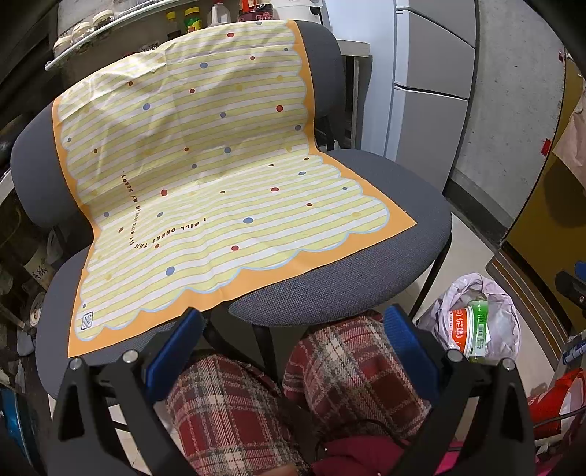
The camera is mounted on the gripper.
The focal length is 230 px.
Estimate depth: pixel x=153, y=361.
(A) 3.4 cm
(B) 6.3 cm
(B)
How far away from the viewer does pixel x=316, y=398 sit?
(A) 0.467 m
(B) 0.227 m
(B)
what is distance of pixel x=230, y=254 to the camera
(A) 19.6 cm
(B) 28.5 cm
(B)
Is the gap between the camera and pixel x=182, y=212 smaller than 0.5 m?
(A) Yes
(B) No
(A)
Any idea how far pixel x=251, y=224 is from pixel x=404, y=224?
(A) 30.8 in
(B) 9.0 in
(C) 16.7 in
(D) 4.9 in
(B)
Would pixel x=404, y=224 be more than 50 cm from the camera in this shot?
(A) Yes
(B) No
(B)
